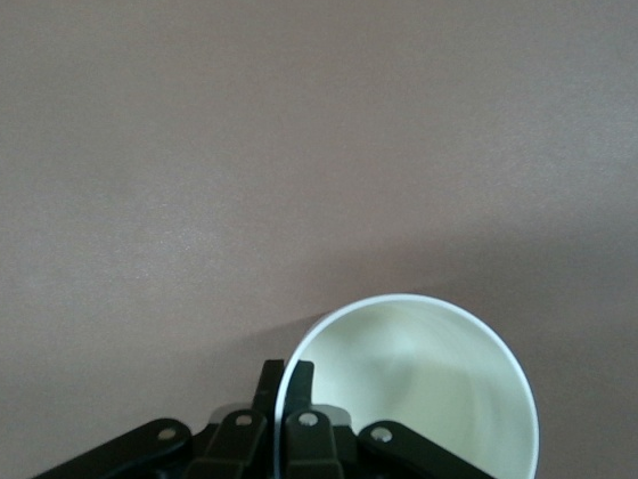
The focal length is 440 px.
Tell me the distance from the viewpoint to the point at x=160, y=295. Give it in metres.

Around 0.211 metres

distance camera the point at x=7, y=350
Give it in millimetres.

Around 212 millimetres

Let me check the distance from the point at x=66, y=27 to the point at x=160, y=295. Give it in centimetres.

Around 14.3 centimetres

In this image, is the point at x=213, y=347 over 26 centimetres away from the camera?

No

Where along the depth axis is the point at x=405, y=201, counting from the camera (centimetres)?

Around 20.9 centimetres

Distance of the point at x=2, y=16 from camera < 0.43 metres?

Yes

